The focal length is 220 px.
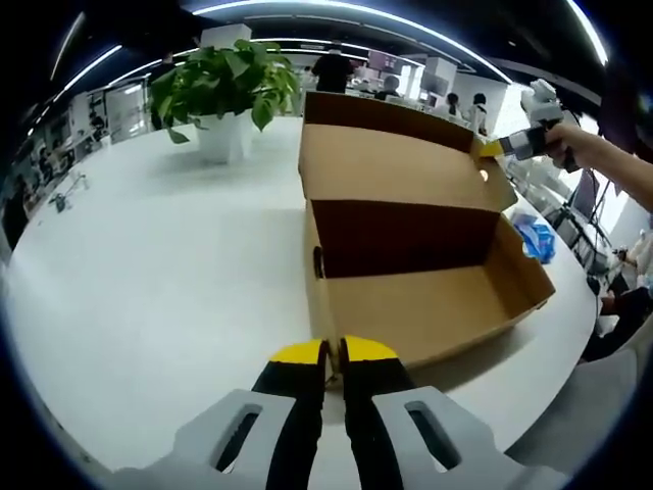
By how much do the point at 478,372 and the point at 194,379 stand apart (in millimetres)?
297

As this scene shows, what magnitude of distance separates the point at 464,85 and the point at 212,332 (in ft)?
22.523

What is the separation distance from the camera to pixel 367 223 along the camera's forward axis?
8.80 inches

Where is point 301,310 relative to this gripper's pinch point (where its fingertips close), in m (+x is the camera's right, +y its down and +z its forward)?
(-0.032, 0.020, 0.090)

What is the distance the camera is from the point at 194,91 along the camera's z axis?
0.839 feet

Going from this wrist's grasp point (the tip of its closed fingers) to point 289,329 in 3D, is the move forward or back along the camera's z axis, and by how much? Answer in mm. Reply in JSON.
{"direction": "forward", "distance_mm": 73}

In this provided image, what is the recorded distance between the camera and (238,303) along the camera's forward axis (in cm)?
20.7

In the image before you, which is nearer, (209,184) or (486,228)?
(486,228)

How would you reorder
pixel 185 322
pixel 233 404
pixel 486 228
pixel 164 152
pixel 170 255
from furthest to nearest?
pixel 164 152 → pixel 486 228 → pixel 170 255 → pixel 185 322 → pixel 233 404

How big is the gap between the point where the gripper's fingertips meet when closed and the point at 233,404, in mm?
80

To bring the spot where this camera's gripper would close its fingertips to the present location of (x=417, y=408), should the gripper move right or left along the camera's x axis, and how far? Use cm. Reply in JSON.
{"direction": "right", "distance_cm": 2.9}

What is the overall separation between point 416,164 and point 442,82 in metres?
3.943

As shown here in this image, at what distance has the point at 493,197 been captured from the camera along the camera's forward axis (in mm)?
270

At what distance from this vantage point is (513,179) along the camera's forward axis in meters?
3.315

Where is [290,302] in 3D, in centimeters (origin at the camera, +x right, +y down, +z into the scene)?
(-4.7, 6.3, 21.9)

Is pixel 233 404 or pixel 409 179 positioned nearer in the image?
pixel 233 404

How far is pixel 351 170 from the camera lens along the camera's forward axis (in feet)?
0.772

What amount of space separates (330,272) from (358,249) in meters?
0.043

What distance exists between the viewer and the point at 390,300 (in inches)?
9.19

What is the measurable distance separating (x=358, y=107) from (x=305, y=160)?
0.120 m

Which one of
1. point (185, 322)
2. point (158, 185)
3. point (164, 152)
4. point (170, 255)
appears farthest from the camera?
point (164, 152)

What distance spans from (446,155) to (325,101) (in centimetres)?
20.1

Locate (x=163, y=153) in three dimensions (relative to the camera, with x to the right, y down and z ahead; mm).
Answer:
(-552, -289, 488)

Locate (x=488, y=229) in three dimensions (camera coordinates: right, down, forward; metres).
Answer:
(0.227, -0.021, 0.260)

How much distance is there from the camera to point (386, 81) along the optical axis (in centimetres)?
212.1

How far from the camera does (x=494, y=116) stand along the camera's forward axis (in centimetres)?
348.4

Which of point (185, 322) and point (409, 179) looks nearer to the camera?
point (185, 322)
